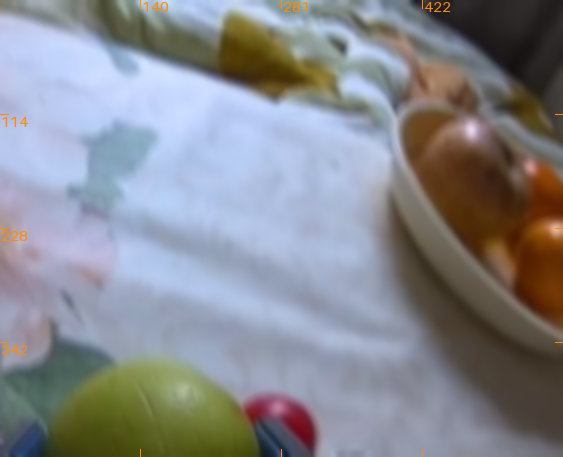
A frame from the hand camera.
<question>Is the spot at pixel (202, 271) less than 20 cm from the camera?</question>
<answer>Nope</answer>
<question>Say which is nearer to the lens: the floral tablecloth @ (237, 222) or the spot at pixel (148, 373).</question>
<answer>The spot at pixel (148, 373)</answer>
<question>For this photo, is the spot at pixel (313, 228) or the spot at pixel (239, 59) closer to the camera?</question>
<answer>The spot at pixel (313, 228)</answer>
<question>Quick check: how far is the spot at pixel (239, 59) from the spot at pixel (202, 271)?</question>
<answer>53.0 cm</answer>
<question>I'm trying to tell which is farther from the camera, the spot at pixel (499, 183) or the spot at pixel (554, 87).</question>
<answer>The spot at pixel (554, 87)</answer>
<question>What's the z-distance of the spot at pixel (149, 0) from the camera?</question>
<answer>72.3 cm</answer>
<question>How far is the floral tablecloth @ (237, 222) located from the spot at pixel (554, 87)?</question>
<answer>141.2 cm</answer>
